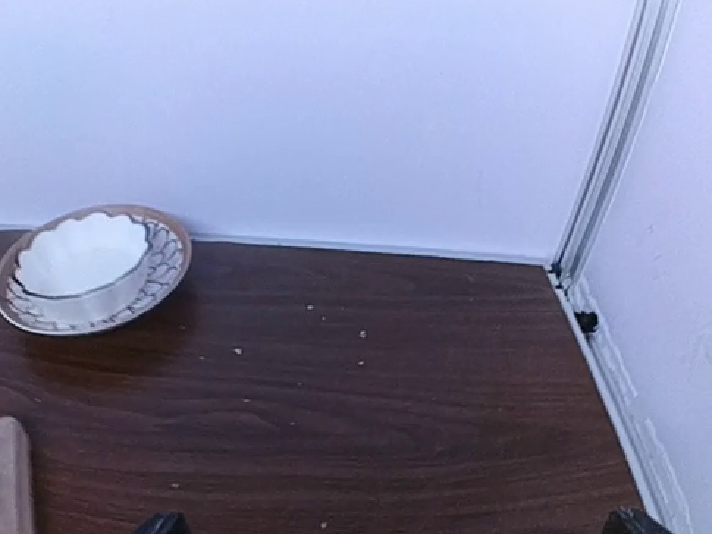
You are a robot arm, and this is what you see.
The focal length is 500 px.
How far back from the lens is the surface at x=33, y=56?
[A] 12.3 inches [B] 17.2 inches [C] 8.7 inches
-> [B]
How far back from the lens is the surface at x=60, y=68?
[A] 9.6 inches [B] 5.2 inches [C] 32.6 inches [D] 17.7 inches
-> [D]
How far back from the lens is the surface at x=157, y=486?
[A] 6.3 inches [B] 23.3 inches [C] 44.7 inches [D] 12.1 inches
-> [D]
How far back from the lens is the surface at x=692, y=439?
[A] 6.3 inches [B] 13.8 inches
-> [B]
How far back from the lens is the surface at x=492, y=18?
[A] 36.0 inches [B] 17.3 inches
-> [B]
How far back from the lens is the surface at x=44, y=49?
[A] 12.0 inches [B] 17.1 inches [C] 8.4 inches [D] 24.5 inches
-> [B]
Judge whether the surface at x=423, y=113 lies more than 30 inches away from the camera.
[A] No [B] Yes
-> [A]
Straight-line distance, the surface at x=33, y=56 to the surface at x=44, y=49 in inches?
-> 0.7 inches
